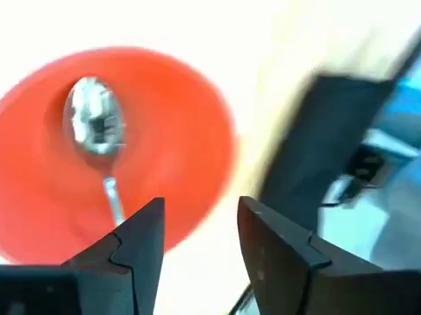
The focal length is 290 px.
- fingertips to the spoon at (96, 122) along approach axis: 7.7 cm
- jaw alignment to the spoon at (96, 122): left: 6.0 cm, up: 1.7 cm
